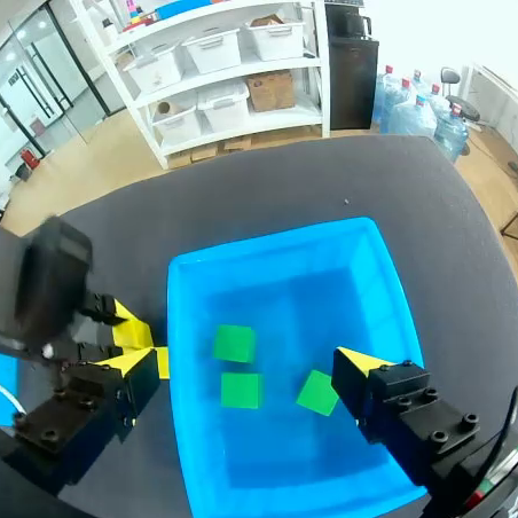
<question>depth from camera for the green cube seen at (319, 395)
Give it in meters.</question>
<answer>Roughly 0.158 m from the viewpoint.</answer>
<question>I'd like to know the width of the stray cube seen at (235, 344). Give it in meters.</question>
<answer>That'd be about 0.033 m.</answer>
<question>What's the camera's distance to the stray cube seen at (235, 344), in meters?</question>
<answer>The depth is 0.190 m.</answer>
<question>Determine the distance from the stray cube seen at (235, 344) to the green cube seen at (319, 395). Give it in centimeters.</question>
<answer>That's roughly 7.8 cm.</answer>
